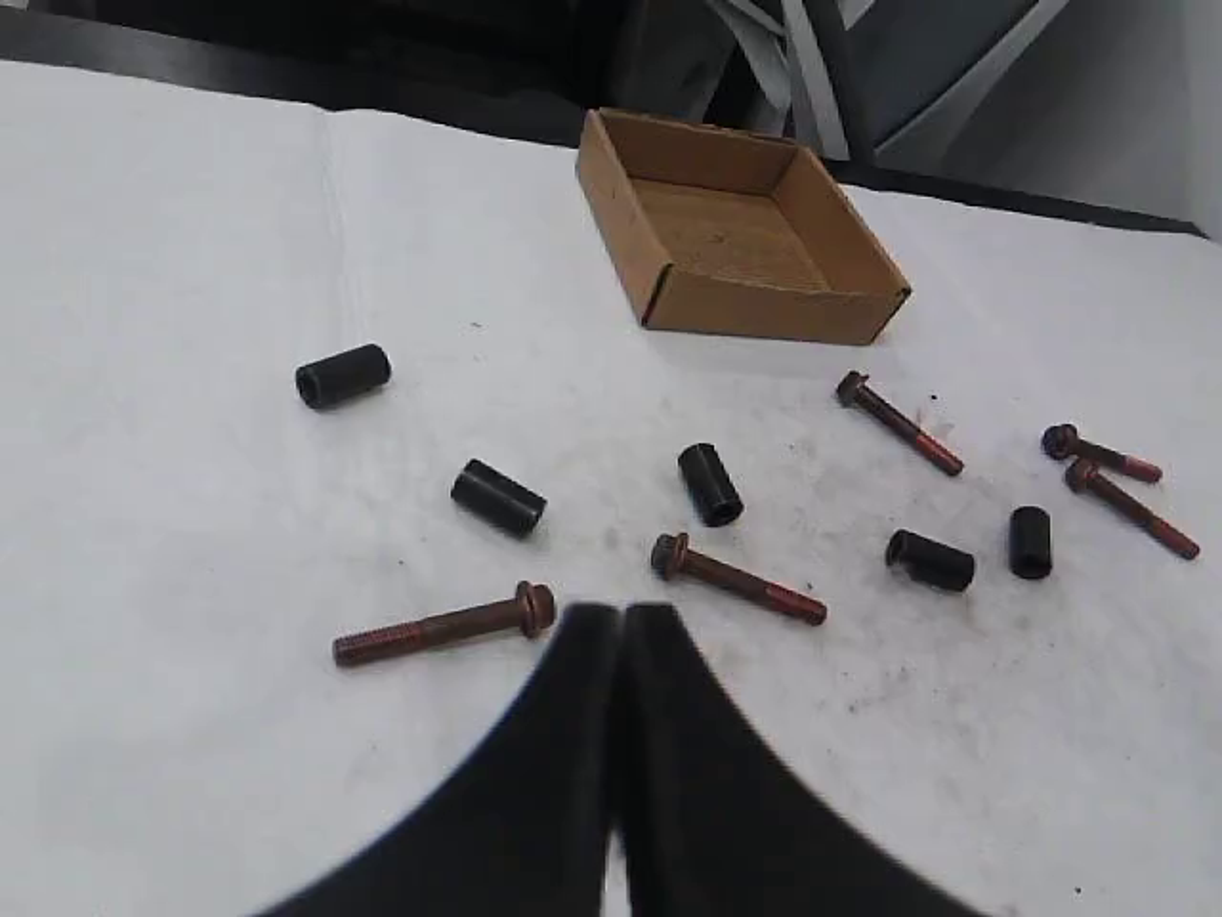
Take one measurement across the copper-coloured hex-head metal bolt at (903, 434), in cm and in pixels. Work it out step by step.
True size ≈ 7.0 cm
Edges: (843, 381), (949, 475)
Size in the image = √((949 − 843)² + (475 − 381)²) = 142 px
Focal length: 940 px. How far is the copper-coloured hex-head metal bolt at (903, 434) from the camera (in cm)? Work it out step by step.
Depth = focal length × true size / size in the image = 940 × 7.0 / 142 = 46.3 cm
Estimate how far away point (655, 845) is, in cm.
7.4
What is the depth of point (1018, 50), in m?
0.785
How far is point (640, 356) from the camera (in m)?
0.468
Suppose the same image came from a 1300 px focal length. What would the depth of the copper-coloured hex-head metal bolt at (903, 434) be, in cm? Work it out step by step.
Depth = focal length × true size / size in the image = 1300 × 7.0 / 142 = 64.1 cm
